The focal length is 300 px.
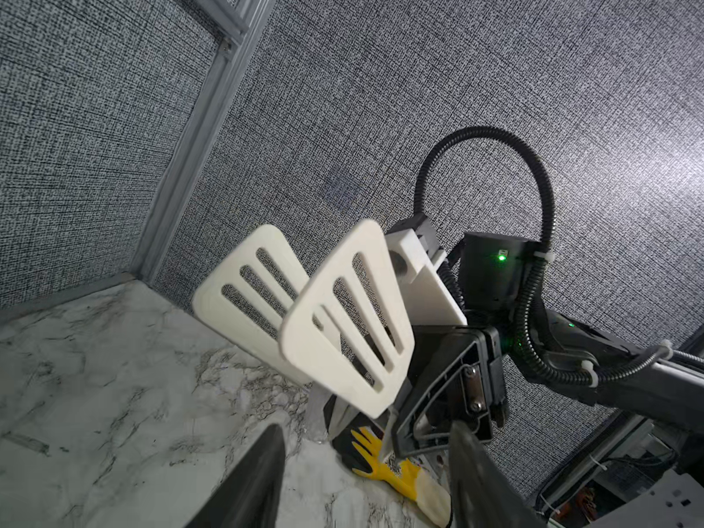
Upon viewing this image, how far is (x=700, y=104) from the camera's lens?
470 mm

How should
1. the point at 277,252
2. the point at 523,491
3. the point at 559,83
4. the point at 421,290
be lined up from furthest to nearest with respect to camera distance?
1. the point at 523,491
2. the point at 559,83
3. the point at 421,290
4. the point at 277,252

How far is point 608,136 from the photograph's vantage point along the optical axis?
49.4cm

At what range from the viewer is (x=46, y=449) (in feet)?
1.035

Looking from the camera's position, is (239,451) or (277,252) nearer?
(277,252)

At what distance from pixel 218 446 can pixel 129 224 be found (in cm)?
40.6

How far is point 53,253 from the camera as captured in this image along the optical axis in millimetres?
456

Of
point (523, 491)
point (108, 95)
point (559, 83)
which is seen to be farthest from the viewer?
point (523, 491)

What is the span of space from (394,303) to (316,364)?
4.7 centimetres

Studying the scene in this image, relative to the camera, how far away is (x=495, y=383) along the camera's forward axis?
19.4cm

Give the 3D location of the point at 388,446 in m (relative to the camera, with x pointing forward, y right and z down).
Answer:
(0.156, 0.020, 0.092)

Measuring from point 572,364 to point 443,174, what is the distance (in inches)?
14.80

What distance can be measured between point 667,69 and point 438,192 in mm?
402

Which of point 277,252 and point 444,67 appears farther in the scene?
point 444,67

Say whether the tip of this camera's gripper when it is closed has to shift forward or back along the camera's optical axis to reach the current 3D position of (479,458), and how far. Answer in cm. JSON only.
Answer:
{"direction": "back", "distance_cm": 2.0}

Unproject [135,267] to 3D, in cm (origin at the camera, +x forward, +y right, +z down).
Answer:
(62.2, -44.0, 0.9)

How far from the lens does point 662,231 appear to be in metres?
0.516

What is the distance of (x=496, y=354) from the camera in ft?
0.650

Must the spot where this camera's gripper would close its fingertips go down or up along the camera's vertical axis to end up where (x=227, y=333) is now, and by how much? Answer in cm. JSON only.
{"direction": "up", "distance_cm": 2.3}

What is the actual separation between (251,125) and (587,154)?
608 millimetres

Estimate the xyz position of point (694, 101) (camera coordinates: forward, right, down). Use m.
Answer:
(0.470, 0.571, -0.253)

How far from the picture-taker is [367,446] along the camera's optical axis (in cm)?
51.9

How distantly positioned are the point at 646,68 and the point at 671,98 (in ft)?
0.214

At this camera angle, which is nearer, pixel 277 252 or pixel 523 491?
pixel 277 252

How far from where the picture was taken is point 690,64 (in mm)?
460

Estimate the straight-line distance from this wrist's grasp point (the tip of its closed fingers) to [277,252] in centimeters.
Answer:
9.6

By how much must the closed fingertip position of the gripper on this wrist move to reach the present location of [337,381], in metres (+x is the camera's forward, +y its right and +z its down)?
(0.016, -0.008, -0.012)
